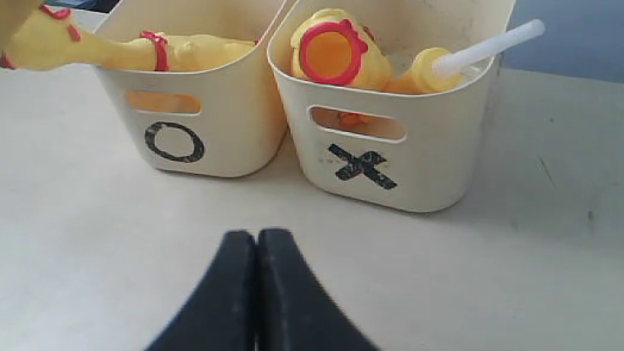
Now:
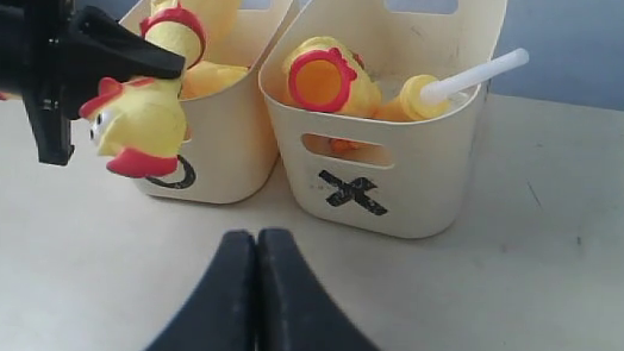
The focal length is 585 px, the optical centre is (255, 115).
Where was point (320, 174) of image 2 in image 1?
[330, 148]
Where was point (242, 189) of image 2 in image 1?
[251, 163]
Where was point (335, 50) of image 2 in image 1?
[345, 22]
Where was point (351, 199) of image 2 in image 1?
[361, 173]
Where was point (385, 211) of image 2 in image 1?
[394, 185]
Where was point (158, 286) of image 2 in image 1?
[167, 258]
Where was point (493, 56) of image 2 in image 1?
[507, 28]
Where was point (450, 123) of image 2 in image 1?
[462, 96]
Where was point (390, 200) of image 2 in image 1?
[399, 174]
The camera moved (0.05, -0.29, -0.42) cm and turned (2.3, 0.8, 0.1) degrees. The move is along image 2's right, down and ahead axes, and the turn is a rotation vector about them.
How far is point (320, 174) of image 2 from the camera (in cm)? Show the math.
In image 1: (330, 148)
Lens distortion: small
Corrected for the turn = (330, 148) rotated by (-2.3, -0.8, -0.1) degrees = (322, 171)
Parallax in y = 171 - 174 = -3 px, too small to triangulate
Depth ≈ 49.7 cm
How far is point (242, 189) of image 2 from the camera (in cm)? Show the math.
In image 1: (251, 163)
Lens distortion: small
Corrected for the turn = (251, 163) rotated by (-2.3, -0.8, -0.1) degrees = (243, 187)
Parallax in y = 187 - 189 = -2 px, too small to triangulate
Depth ≈ 57.3 cm
